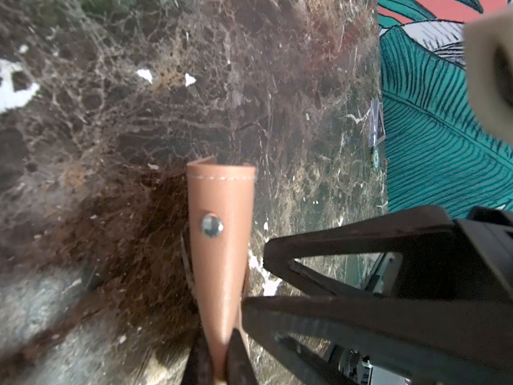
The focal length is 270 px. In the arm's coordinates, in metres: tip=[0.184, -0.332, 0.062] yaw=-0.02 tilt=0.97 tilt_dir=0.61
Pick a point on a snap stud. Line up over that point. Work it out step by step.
Snap stud: at (211, 224)
Going straight down, the gripper lands at: (141, 310)
Offset right in the image ≈ -0.011 m, after correcting for the viewing angle (in raw pixels, the point is right of the landing spot)
Offset up in the image ≈ 0.040 m
Image right, in the arm's axes = (cos(yaw), sin(yaw)) = (cos(-0.02), sin(-0.02)) = (1.000, -0.020)
Image up, in the arm's axes = (-sin(yaw), cos(yaw)) = (0.020, 1.000)
Move = offset right × image right + offset up × image up = -0.011 × (1.000, -0.020) + 0.040 × (0.020, 1.000) = (-0.010, 0.040) m
Goal = tip + move = (0.184, -0.332) + (-0.010, 0.040) = (0.174, -0.292) m
Distance to move = √((-0.010)² + 0.040²) = 0.041 m
Lined up before the move (within 0.02 m)? 0.041 ≥ 0.02, so no
